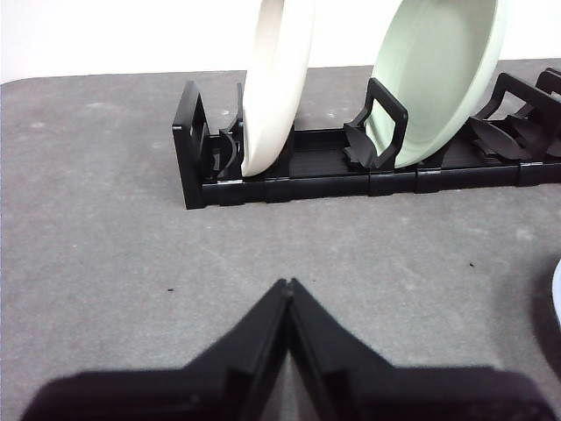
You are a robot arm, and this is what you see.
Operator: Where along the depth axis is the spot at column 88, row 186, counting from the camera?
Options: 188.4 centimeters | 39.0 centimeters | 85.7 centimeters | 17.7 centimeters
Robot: 39.0 centimeters
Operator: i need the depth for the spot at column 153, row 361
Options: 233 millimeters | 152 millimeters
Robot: 233 millimeters
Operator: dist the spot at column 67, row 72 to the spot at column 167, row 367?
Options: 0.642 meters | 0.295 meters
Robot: 0.642 meters
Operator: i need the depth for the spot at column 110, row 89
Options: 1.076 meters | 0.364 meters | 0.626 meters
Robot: 0.626 meters
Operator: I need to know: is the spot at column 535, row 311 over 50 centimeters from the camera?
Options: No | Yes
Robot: No
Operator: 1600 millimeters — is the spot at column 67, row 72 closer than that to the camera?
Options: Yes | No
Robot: Yes
